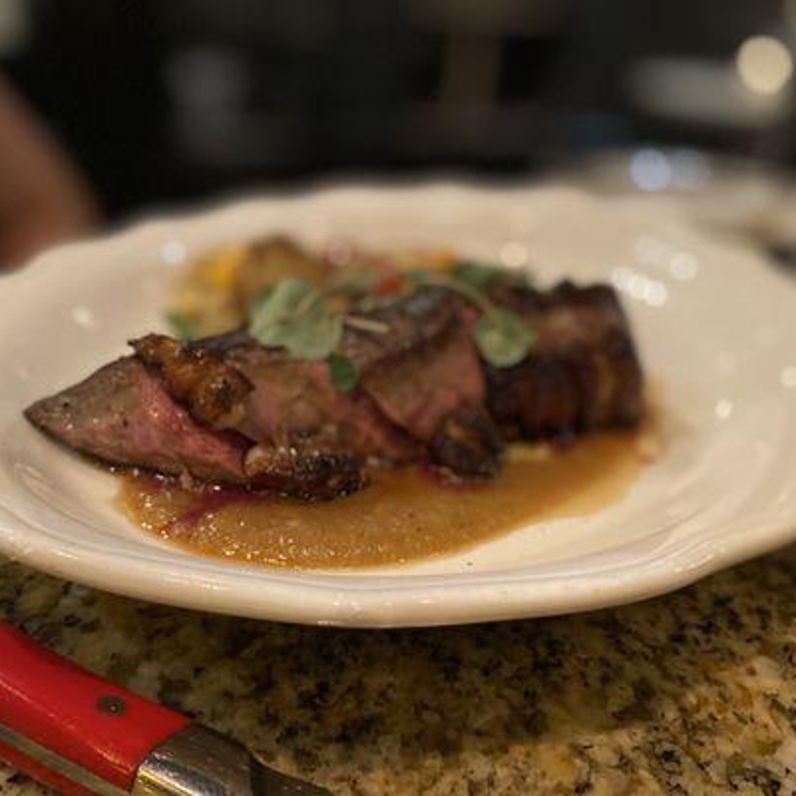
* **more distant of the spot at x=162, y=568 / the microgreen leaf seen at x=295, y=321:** microgreen leaf seen at x=295, y=321
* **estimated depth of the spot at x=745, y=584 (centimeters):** 37.5
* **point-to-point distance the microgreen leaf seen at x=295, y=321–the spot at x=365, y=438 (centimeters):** 3.7
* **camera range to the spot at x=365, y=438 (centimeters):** 41.6
